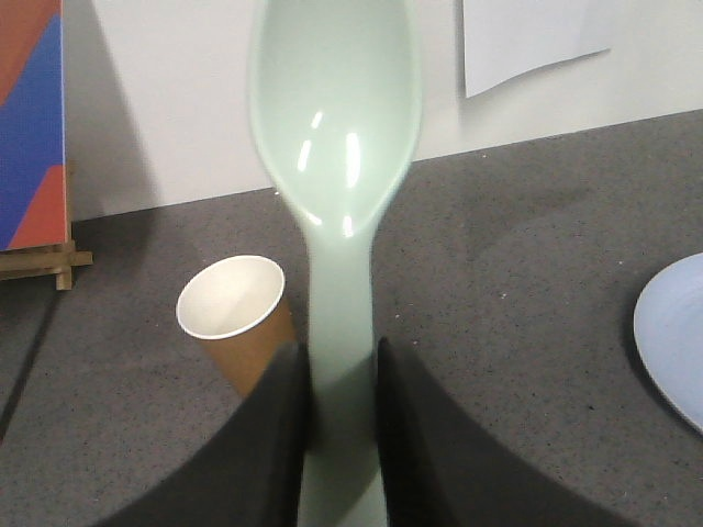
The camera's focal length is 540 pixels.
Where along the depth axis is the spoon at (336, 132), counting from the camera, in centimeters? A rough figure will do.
Roughly 13 cm from the viewpoint.
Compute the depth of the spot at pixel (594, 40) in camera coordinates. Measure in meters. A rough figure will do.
About 0.66 m from the camera.
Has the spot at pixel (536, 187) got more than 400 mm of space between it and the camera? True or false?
True.
